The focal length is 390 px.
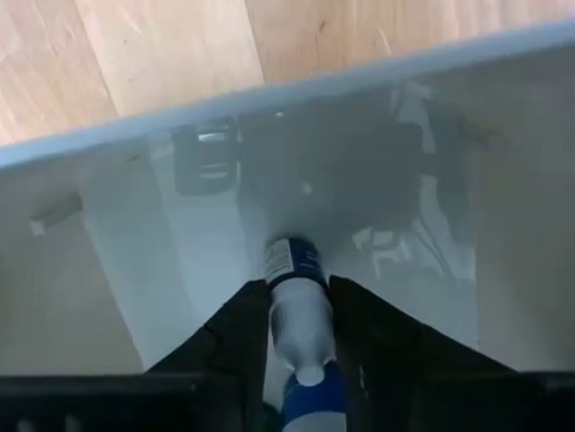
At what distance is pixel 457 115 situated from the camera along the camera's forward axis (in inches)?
4.16

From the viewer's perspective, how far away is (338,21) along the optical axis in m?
0.100

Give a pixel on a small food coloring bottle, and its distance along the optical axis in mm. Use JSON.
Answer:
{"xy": [298, 315], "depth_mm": 86}

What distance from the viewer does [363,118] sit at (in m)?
0.106

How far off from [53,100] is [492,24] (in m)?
0.122

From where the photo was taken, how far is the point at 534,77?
102 millimetres

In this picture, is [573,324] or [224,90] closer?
[224,90]

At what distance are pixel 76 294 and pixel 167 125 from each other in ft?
0.244

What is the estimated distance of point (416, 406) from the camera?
6.0cm

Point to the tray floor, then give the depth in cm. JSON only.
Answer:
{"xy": [221, 240], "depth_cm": 12.4}

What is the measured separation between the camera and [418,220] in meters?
0.117

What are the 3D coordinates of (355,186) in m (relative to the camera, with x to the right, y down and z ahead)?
(0.019, -0.008, 0.114)

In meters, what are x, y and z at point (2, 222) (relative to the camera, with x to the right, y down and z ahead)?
(-0.100, 0.002, 0.128)

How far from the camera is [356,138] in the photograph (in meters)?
0.108

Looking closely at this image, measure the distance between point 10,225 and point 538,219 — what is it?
0.169 m

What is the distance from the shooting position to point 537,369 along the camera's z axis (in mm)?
138

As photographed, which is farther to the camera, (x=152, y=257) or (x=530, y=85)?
(x=152, y=257)

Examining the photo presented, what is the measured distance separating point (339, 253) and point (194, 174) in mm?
51
